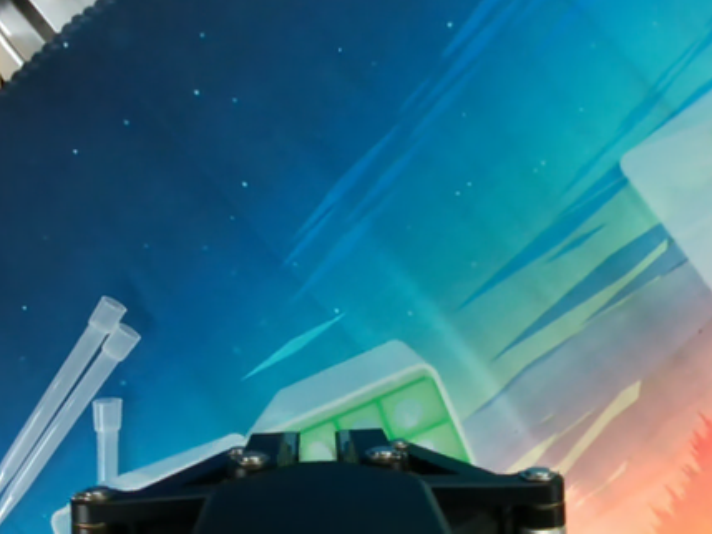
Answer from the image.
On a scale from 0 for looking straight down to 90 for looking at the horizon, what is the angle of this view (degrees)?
Approximately 2 degrees
